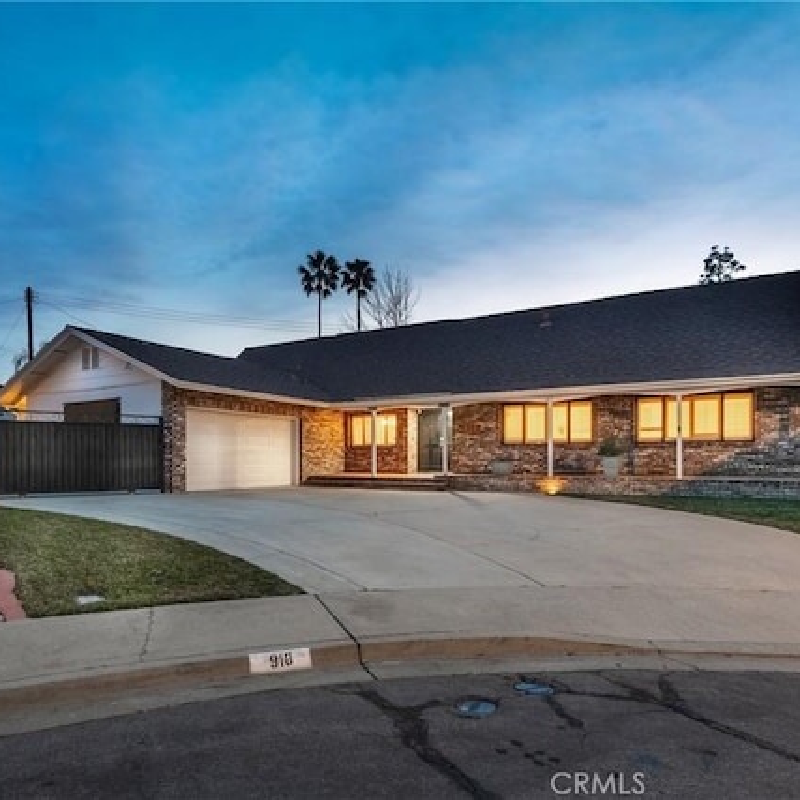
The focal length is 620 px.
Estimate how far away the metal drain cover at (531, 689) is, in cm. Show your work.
Endpoints: (514, 687), (553, 689)
Physical size ≈ 27.5 cm
Size in the image = √((553 − 514)² + (689 − 687)²) = 39 px
Depth = focal length × physical size / size in the image = 620 × 27.5 / 39 = 437.2 cm
